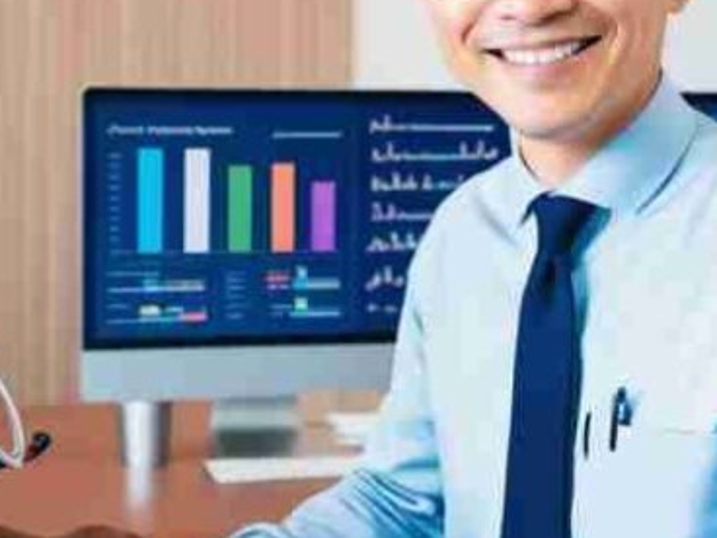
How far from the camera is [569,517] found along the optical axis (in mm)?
1497

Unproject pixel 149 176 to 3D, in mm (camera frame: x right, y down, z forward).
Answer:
(-282, -125, 2624)

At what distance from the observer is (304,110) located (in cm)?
270

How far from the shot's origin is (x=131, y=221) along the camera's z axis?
2621 mm

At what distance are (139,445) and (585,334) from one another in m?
1.23

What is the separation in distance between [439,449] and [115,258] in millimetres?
979

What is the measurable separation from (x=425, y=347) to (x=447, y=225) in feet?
0.36

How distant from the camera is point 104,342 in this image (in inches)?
102

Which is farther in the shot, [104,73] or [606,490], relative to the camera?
[104,73]

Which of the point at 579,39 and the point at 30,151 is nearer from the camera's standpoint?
the point at 579,39

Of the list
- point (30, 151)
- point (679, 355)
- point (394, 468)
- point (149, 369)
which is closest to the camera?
point (679, 355)

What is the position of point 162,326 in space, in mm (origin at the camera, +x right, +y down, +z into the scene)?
(-264, 78, 2633)

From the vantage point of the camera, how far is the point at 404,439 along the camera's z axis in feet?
5.84

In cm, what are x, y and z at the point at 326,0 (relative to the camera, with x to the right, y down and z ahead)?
(-8, -63, 458)

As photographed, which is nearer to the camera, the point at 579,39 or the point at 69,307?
the point at 579,39

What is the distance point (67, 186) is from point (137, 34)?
0.38 meters

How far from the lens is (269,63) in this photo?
452cm

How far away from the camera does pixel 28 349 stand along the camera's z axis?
426 cm

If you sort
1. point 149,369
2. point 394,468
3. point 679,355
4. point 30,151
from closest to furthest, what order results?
point 679,355
point 394,468
point 149,369
point 30,151

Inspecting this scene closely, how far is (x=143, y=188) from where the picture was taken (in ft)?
8.60

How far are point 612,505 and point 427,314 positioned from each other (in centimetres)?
31

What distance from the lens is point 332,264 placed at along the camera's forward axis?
2717mm

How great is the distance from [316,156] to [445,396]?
1088mm
